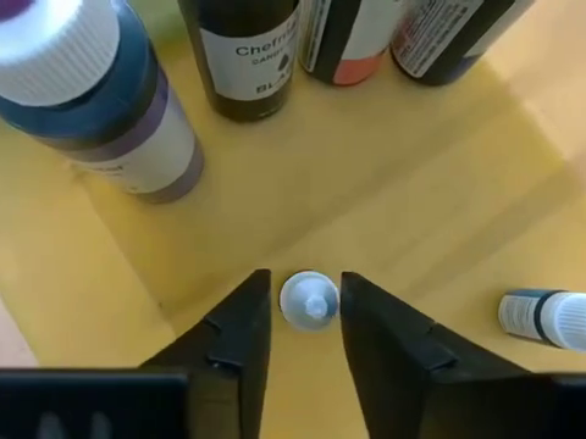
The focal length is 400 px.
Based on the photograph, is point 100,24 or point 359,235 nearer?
point 100,24

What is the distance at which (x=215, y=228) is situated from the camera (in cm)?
15.1

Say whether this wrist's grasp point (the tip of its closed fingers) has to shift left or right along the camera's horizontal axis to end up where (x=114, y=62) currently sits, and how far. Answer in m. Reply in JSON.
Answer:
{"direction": "left", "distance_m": 0.039}

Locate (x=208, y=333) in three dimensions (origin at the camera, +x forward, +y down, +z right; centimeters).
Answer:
(7.0, 2.0, -1.5)

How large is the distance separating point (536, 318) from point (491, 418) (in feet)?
0.341

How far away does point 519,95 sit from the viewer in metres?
0.167

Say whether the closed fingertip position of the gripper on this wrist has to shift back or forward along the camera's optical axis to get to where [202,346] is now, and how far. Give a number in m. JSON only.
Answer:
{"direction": "back", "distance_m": 0.045}

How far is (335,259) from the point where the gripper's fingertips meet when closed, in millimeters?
44

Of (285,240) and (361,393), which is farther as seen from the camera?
(285,240)

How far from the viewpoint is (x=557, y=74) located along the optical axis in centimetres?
17.1

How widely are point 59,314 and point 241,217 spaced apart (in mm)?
76

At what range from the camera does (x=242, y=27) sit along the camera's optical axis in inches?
3.77

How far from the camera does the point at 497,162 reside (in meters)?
0.163

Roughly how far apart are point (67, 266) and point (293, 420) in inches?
3.99

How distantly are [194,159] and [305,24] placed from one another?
6.1 cm

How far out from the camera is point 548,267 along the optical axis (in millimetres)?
158

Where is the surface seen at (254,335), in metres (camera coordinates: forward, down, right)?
(0.077, 0.023, -0.008)

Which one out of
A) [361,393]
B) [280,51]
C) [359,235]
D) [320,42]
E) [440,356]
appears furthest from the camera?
[359,235]

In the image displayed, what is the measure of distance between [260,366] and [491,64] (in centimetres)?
15.6

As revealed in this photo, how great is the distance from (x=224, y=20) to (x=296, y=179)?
0.238 ft

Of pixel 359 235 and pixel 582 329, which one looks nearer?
pixel 582 329

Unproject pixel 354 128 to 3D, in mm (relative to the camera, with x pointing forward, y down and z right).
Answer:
(160, -37, 25)

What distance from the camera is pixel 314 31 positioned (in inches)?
5.21

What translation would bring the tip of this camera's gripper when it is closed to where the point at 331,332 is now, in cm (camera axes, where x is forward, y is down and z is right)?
(3.9, 2.2, 0.9)

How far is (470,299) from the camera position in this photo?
0.154 m

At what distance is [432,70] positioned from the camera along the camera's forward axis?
15.0 centimetres

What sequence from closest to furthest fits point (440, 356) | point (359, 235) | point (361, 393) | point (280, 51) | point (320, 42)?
1. point (440, 356)
2. point (361, 393)
3. point (280, 51)
4. point (320, 42)
5. point (359, 235)
